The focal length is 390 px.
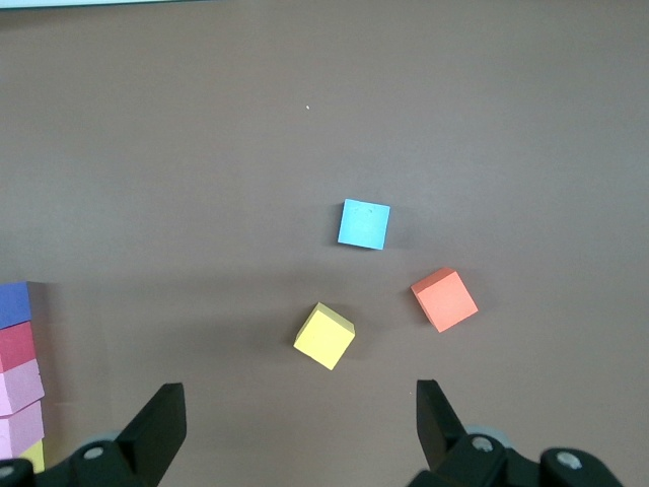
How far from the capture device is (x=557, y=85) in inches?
22.22

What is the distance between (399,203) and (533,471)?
0.496 meters

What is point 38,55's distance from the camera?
1.905 feet

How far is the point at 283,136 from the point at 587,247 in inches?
18.82

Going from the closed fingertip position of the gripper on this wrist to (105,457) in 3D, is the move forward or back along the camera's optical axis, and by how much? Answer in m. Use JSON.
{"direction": "back", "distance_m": 0.063}

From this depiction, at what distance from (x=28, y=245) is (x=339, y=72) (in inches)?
21.11

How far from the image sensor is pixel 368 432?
1.957 ft

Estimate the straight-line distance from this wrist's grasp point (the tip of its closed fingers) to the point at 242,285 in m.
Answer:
0.441

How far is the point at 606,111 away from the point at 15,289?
2.973 feet

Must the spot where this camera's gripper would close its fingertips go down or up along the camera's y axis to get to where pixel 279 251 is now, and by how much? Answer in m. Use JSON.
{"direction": "up", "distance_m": 0.051}

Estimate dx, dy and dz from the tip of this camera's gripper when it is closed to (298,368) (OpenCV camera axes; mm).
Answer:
(-32, 128, 430)

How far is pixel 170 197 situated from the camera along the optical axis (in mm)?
585

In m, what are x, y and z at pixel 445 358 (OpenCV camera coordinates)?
(0.178, 0.171, 0.588)

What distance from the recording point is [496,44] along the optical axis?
564 mm

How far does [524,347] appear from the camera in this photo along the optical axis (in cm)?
58.5

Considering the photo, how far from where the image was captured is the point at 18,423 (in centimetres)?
56.1

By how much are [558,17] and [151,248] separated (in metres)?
0.684

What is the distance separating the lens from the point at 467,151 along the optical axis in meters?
0.572

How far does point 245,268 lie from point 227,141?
0.190 metres

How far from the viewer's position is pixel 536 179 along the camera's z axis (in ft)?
1.877

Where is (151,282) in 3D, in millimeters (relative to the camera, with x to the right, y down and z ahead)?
(-266, 57, 592)

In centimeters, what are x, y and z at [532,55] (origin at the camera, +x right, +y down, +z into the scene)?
(29.8, -27.5, 56.3)
